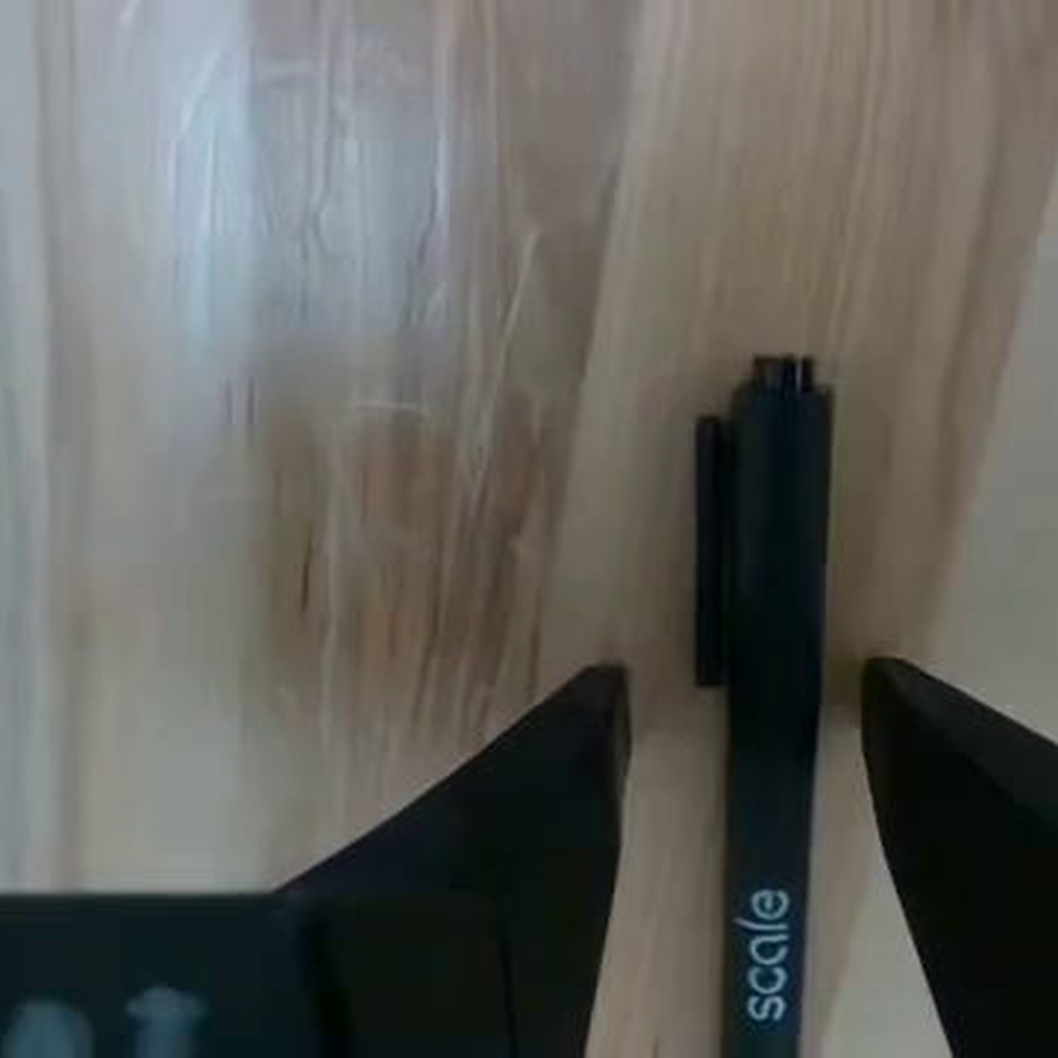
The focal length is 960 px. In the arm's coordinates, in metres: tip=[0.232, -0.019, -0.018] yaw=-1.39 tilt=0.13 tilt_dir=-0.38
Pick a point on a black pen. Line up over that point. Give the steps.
Black pen: pixel (771, 677)
Going straight down, the gripper lands at: (734, 705)
Error right in the image ≈ 0.002 m
Error up in the image ≈ 0.006 m
Image right, in the arm's axes = (cos(yaw), sin(yaw)) = (cos(-1.39), sin(-1.39)) = (0.180, -0.984)
Image up, in the arm's axes = (-sin(yaw), cos(yaw)) = (0.984, 0.180)
Move = error right * image right + error up * image up = 0.002 * (0.180, -0.984) + 0.006 * (0.984, 0.180) = (0.006, -0.001) m
Goal = tip + move = (0.232, -0.019) + (0.006, -0.001) = (0.238, -0.020) m
Distance to move = sqrt(0.006^2 + (-0.001)^2) = 0.006 m
Lined up to begin with (within 0.02 m)? 0.006 < 0.02, so yes
